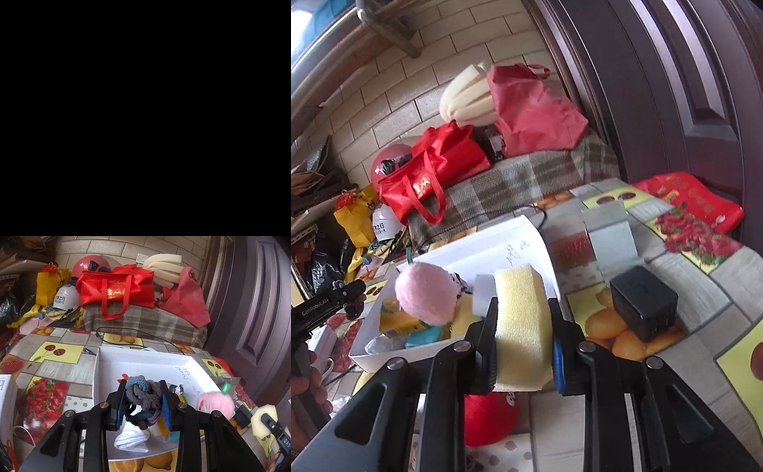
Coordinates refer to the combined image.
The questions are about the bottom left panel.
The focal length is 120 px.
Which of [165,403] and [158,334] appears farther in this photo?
[158,334]

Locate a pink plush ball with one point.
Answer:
(215, 405)

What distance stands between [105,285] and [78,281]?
148 millimetres

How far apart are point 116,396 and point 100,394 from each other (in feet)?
0.47

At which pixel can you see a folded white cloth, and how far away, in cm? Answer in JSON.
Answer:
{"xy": [131, 438], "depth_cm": 11.9}

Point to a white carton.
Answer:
(2,398)

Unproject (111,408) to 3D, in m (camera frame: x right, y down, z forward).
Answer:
(-0.023, 0.037, 0.072)

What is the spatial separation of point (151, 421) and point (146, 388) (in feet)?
0.10

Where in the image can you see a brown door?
(258, 307)

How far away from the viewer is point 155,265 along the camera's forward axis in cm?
51.2

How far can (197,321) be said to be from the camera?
0.57m

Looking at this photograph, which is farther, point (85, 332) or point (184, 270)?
point (184, 270)

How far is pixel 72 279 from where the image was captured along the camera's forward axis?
48.2 cm

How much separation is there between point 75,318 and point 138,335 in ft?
1.20

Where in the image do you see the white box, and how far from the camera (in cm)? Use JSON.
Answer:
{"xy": [144, 362], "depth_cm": 33.2}

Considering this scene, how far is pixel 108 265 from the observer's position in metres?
0.54

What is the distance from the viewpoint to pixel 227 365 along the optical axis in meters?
0.67

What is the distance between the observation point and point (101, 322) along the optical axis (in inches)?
21.45

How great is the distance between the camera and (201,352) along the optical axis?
1.783ft

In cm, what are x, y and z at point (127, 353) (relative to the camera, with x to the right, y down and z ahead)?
(-4.7, -0.1, 30.4)

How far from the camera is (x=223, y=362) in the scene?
70.4cm

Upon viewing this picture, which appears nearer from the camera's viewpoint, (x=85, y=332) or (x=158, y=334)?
(x=85, y=332)
